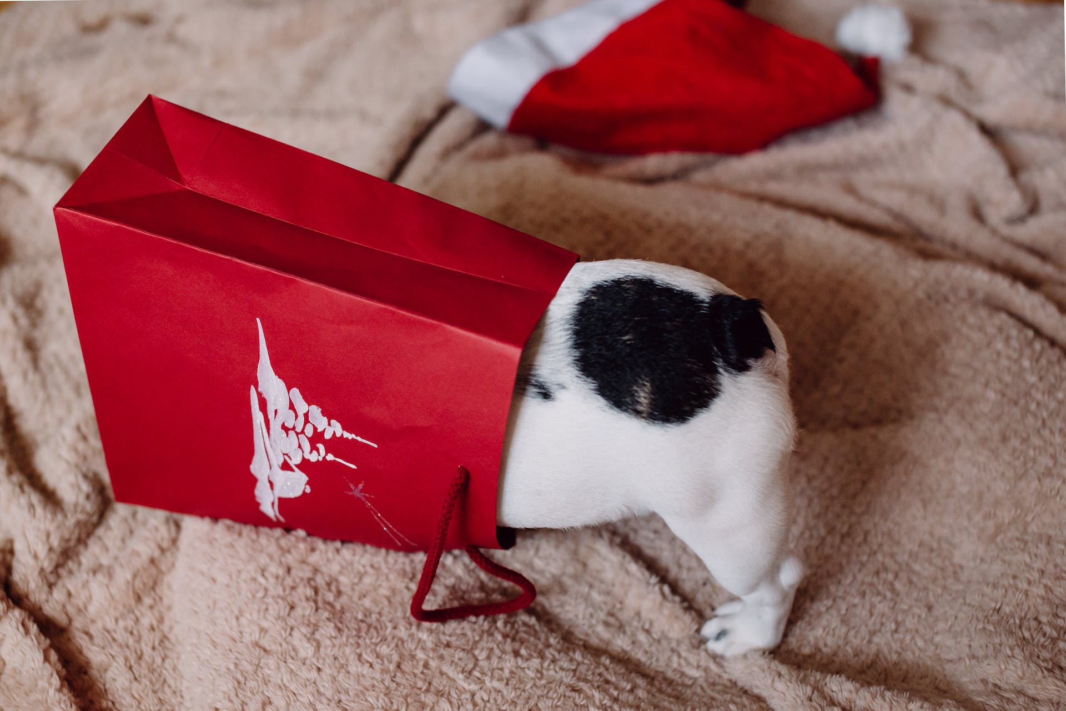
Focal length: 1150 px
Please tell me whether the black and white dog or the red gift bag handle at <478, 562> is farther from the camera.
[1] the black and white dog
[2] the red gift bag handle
2
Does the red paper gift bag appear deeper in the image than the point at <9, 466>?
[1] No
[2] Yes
1
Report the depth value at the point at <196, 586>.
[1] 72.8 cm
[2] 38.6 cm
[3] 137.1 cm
1
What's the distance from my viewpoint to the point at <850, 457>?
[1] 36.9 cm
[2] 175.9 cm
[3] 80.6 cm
3
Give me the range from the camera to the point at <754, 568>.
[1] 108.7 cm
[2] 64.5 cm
2
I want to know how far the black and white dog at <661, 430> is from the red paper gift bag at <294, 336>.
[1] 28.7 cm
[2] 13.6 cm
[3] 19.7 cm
3
